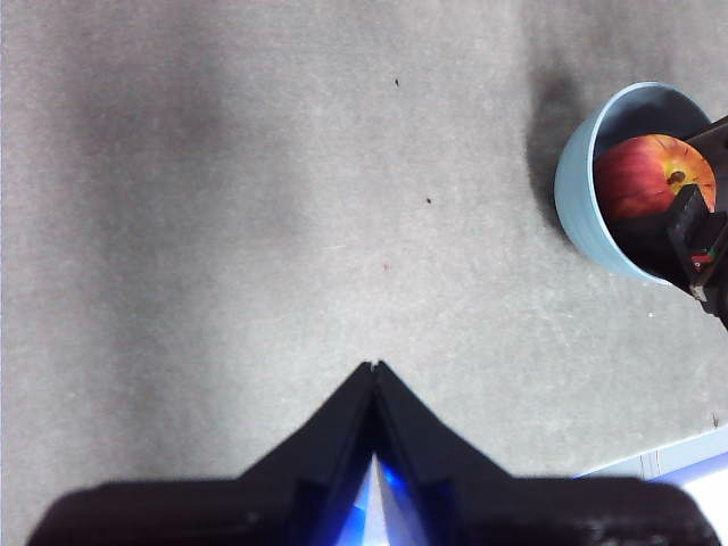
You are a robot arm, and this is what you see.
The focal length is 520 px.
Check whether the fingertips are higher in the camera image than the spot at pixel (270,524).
yes
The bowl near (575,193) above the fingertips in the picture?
yes
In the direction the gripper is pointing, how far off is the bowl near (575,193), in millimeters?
181 mm
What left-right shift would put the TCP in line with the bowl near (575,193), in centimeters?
11.2 cm to the right
